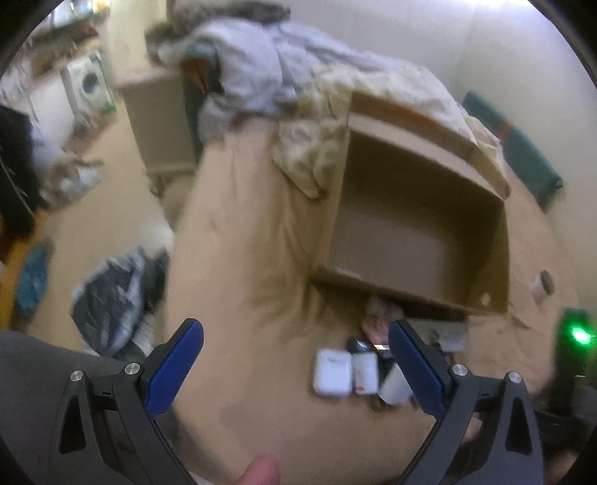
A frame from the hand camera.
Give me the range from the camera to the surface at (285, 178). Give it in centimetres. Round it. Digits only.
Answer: 39
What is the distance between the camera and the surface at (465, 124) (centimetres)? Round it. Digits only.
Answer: 37
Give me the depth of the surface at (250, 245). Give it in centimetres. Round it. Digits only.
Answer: 31
